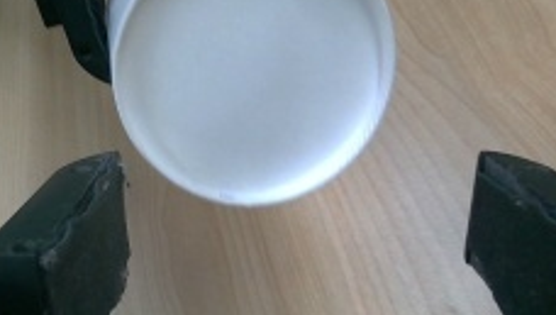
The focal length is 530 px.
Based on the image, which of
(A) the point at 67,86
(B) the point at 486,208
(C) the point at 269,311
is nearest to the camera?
(B) the point at 486,208

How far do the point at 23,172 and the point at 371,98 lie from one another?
7.93 inches

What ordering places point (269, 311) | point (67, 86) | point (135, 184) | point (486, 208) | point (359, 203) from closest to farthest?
point (486, 208) < point (269, 311) < point (359, 203) < point (135, 184) < point (67, 86)

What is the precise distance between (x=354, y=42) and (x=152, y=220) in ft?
0.478

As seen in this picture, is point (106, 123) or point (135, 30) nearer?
point (135, 30)

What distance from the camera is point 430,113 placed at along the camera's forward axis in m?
0.235

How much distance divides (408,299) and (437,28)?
0.140 metres

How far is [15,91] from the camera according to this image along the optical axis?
0.284 metres

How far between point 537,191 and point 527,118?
6.25 inches

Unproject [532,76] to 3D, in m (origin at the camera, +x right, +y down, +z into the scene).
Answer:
(0.112, -0.035, 0.238)

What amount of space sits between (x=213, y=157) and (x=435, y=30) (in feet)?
0.622

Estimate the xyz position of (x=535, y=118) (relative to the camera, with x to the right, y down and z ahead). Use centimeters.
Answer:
(10.7, -1.6, 22.5)

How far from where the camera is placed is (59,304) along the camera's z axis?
0.067 metres

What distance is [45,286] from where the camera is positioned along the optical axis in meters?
0.064

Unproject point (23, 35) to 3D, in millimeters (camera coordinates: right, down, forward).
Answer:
(-154, -74, 312)

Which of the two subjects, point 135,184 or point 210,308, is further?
point 135,184

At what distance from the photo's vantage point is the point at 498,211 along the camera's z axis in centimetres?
9.0

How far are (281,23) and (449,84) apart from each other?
159mm

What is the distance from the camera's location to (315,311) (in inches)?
7.55

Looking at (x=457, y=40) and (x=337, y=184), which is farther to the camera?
(x=457, y=40)

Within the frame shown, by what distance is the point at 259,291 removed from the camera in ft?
0.654

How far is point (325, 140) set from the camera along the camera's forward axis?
0.363 ft

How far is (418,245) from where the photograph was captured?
0.657 feet
